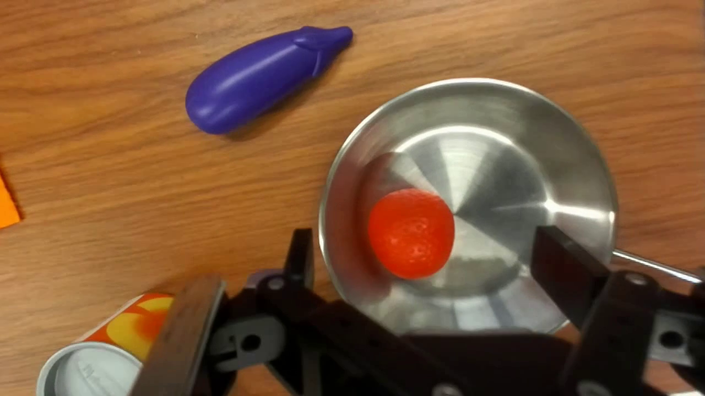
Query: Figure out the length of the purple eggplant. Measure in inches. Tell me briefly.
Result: It comes to about 3.5 inches.
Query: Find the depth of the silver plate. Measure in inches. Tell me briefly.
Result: Somewhere near 8.6 inches.
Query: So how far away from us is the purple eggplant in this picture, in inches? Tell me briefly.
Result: Somewhere near 7.7 inches.
